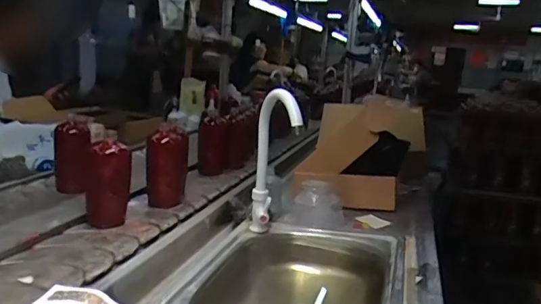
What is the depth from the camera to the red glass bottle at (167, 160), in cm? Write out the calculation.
Edge pixels: (167, 121), (167, 208)
True span across the view ≈ 20.9 cm
Apparent span = 208 - 121 = 87 px
Focal length ≈ 480 px
Distance from the camera = focal length × true span / apparent span = 480 × 20.9 / 87 = 115.3 cm
